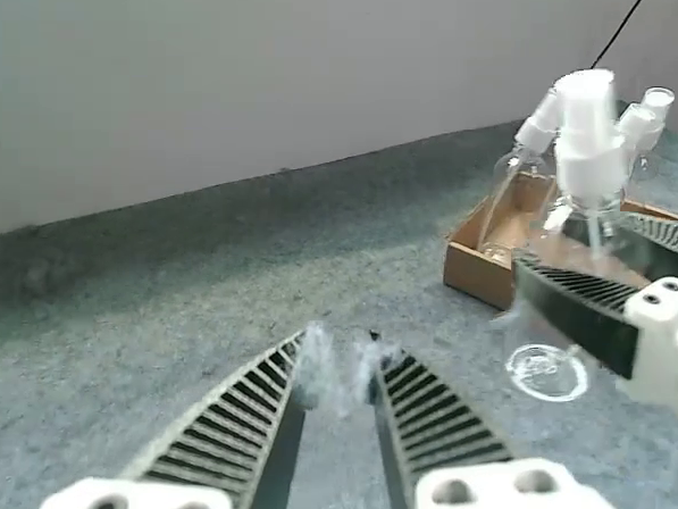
- Could you estimate how far the spot at <113, 343> is from the camera?
Options: 0.227 m | 0.361 m | 0.911 m | 0.573 m
- 0.361 m
- How far away from the viewer does the spot at <509, 486> sit?
Options: 0.020 m | 0.074 m | 0.039 m | 0.141 m
- 0.074 m
- What's the z-distance of the spot at <475, 270> from the camera?
Options: 0.388 m | 0.837 m | 3.893 m | 1.805 m
- 0.388 m
- Taking depth into account, what's the distance between the spot at <2, 52> and the spot at <113, 343>?
Options: 1.181 m | 0.400 m | 0.233 m | 0.687 m
- 0.233 m
- If I'm looking through this camera, how far away is the spot at <214, 106>?
Options: 0.133 m | 0.480 m | 0.252 m | 0.070 m
- 0.480 m
- quick q: the spot at <134, 307> farther from cam than the spot at <587, 474>?
Options: No | Yes
- Yes
